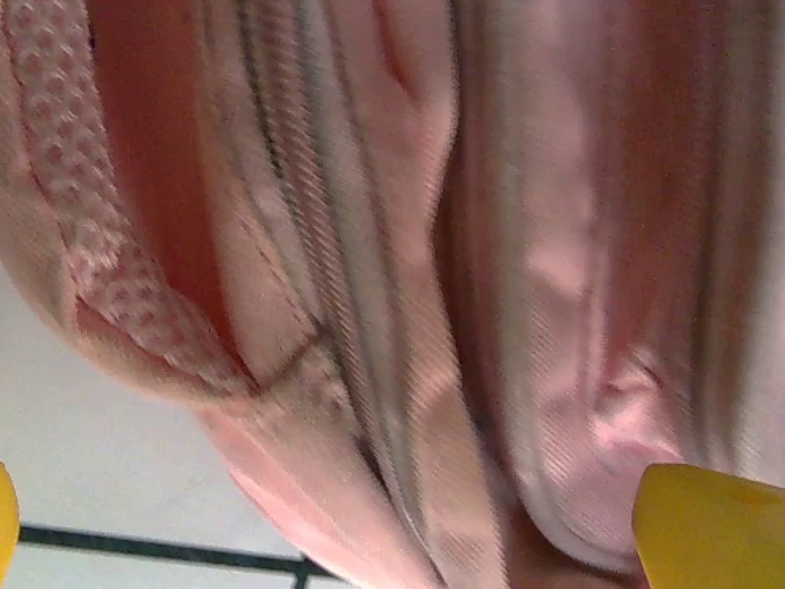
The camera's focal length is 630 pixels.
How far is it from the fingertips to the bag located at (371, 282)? Roughly 33 millimetres.
